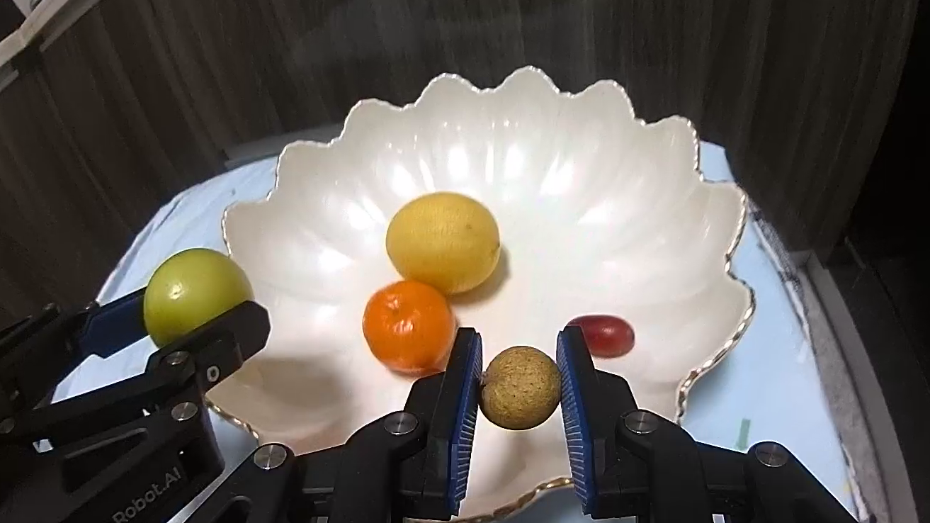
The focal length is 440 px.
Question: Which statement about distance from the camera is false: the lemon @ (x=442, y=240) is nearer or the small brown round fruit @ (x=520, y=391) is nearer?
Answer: the lemon is nearer

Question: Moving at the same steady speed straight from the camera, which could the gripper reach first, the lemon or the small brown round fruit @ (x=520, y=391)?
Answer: the small brown round fruit

